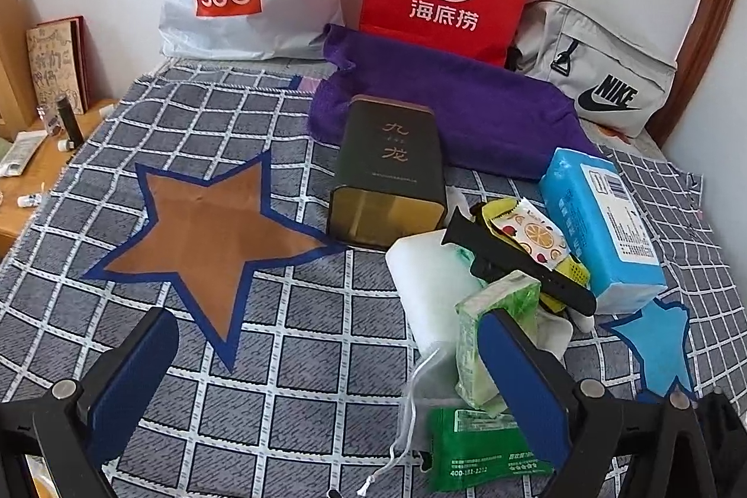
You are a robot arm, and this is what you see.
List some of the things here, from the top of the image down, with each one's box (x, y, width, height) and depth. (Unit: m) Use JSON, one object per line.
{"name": "purple cloth", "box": [308, 24, 293, 157], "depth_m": 0.420}
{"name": "dark green tea box", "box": [328, 95, 118, 153], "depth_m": 0.238}
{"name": "blue cardboard box", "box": [540, 149, 126, 165], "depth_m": 0.267}
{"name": "brown star", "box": [85, 152, 256, 218], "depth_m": 0.266}
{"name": "yellow snack package", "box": [479, 197, 111, 117], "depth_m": 0.253}
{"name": "white drawstring pouch", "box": [357, 230, 215, 266], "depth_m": 0.225}
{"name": "green wet wipes pack", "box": [430, 408, 123, 83], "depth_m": 0.174}

